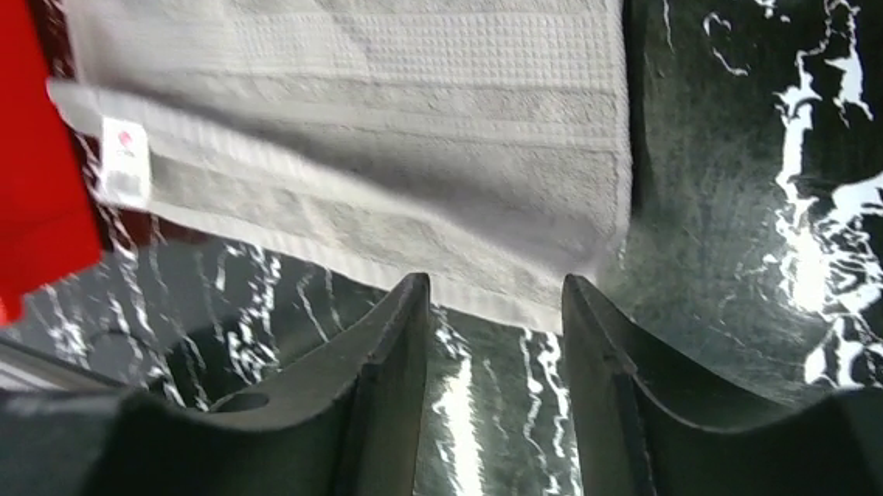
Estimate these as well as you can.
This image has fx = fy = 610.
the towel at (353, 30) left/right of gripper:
Left
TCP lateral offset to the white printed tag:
229 millimetres to the left
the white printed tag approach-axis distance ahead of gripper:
177 millimetres
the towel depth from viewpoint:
273 millimetres
